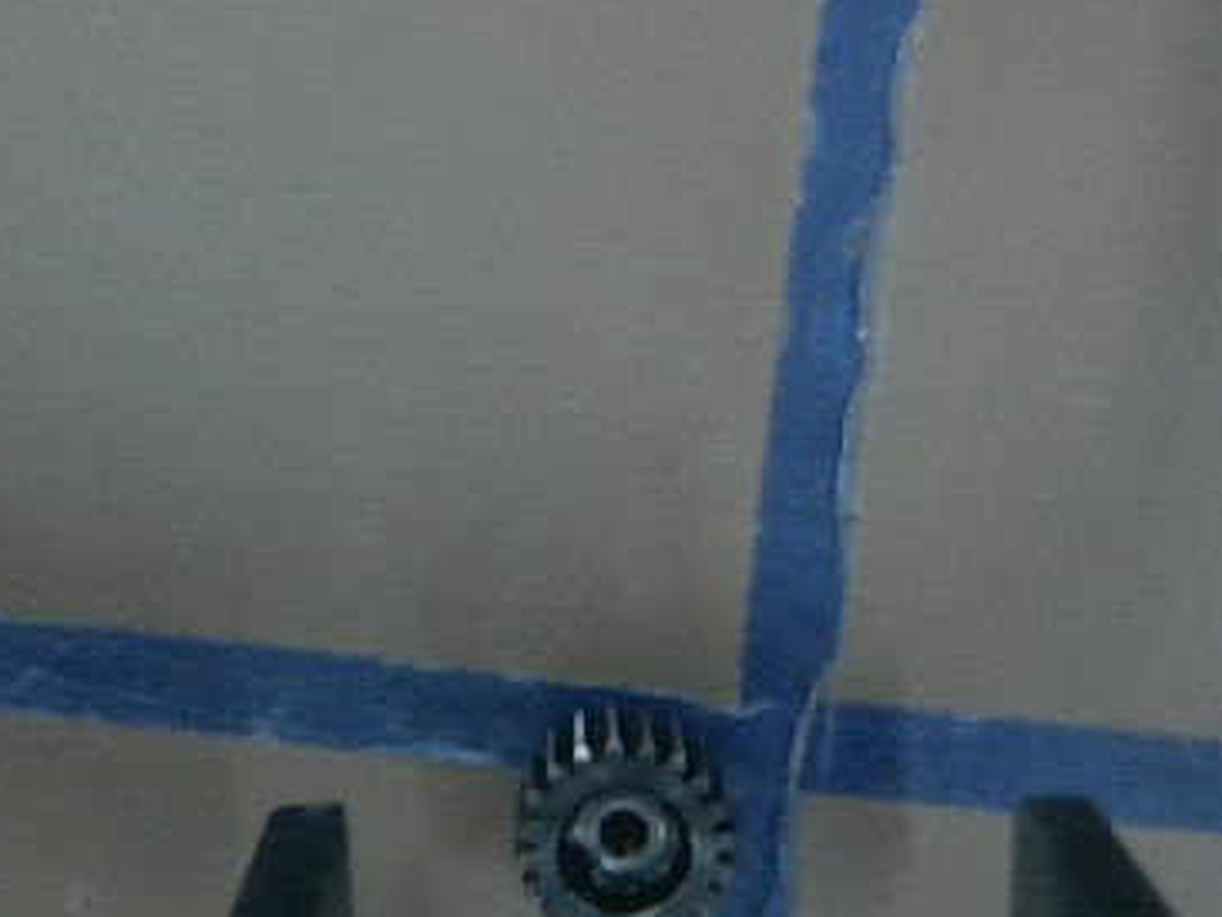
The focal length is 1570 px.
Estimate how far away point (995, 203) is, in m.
0.156
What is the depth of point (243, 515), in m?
0.160
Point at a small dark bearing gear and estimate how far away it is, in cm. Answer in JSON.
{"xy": [626, 834], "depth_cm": 15.7}
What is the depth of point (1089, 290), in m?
0.157
